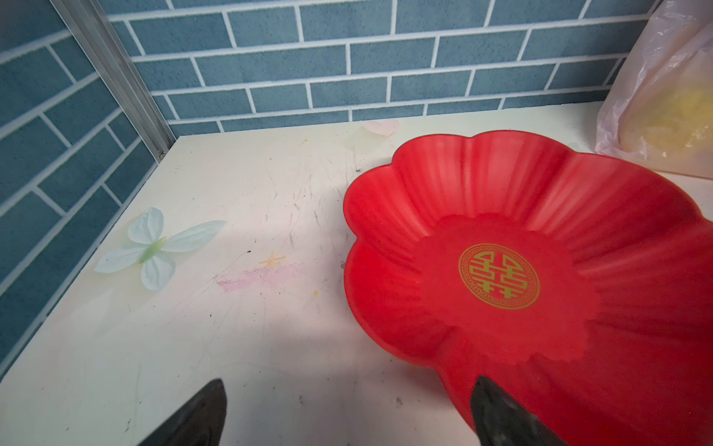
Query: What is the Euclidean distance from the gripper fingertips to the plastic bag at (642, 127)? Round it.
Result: About 40 centimeters.
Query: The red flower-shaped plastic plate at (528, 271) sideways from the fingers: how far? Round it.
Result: 15 centimeters to the right to line up with the red flower-shaped plastic plate at (528, 271).
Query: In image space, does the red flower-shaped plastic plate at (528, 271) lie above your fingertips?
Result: Yes.
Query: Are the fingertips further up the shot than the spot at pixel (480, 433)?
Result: Yes.
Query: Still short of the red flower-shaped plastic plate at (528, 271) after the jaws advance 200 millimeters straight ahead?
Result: no
